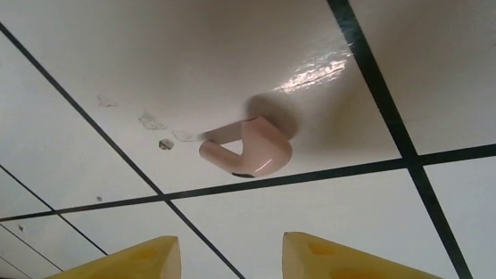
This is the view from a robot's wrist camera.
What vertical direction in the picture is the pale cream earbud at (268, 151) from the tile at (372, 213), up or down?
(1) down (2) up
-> 2
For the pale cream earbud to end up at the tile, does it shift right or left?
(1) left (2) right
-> 2
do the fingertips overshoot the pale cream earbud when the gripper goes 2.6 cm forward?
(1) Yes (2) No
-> 1
